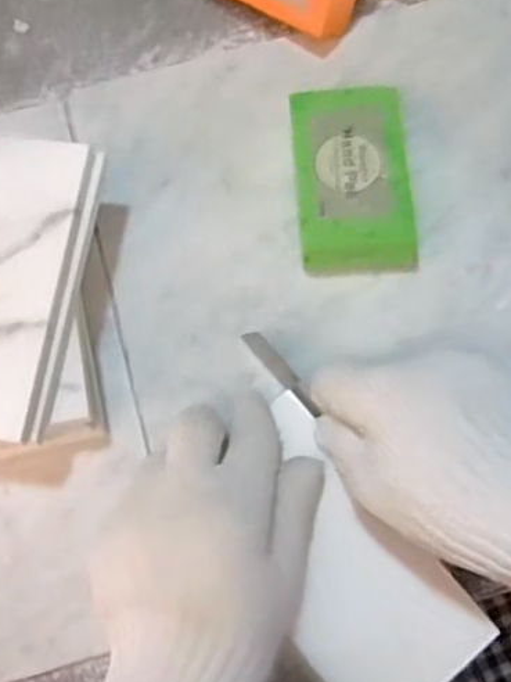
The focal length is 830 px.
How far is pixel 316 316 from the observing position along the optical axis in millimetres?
437

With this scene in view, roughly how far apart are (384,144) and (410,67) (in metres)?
0.079

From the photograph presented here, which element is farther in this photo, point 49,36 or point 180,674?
point 49,36

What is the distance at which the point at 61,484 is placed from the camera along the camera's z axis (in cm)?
41.3

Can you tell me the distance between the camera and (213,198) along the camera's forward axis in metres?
0.463

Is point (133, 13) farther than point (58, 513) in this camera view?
Yes

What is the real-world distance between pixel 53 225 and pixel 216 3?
0.210m

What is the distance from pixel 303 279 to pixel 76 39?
0.717ft

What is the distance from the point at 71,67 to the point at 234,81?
0.104 m

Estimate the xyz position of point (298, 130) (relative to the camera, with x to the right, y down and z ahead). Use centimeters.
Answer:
(2.3, -11.2, 44.4)

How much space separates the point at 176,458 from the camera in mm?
359

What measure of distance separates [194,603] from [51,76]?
0.333 metres

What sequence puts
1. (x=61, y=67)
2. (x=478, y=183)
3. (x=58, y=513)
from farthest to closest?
1. (x=61, y=67)
2. (x=478, y=183)
3. (x=58, y=513)

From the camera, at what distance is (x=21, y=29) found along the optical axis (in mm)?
525

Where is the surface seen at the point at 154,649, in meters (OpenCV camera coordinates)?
(-0.041, 0.124, 0.337)

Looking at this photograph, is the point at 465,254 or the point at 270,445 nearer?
the point at 270,445

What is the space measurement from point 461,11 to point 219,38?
0.148 metres

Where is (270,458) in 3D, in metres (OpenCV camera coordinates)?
(0.007, 0.053, 0.377)

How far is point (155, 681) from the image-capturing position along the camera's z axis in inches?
12.96

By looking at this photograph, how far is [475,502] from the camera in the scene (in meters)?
0.311

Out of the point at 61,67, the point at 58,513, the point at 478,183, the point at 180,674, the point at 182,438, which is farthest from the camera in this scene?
the point at 61,67

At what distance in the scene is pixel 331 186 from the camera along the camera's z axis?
43.1 cm

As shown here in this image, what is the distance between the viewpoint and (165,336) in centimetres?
43.6
